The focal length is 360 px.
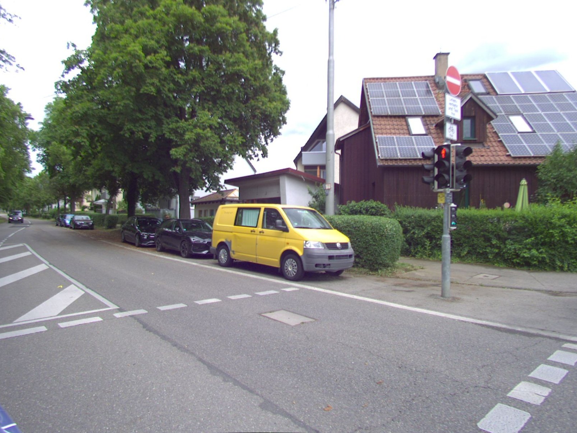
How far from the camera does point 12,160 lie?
5557cm

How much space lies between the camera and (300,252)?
28.6ft

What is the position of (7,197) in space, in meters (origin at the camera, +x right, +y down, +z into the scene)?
(-49.95, -3.35, 60.75)

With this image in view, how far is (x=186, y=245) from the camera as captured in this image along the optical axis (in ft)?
43.0

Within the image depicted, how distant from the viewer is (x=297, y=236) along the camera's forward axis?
8.87 m

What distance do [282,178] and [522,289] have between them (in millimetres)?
13855

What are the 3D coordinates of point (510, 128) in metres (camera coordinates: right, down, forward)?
(9.91, -3.83, 16.78)

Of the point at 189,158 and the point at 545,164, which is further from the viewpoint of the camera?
the point at 189,158

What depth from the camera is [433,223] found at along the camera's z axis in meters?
13.9

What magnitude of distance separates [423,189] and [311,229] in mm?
8589

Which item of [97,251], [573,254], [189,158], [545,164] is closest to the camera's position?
[573,254]

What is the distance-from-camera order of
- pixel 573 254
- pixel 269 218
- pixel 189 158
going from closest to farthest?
1. pixel 269 218
2. pixel 573 254
3. pixel 189 158

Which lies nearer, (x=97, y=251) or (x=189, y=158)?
(x=97, y=251)

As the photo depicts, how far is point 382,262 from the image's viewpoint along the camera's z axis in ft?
34.8

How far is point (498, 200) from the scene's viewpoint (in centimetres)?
1560

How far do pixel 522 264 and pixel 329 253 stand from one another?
726cm

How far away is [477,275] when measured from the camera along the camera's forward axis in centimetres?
1043

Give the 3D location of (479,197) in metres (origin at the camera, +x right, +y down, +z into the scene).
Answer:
(7.97, -0.79, 15.69)

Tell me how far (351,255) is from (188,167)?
10.8m

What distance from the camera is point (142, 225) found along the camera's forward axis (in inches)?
773

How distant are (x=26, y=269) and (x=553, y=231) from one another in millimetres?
15377

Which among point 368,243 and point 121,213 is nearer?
point 368,243

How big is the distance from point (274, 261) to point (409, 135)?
10379 millimetres
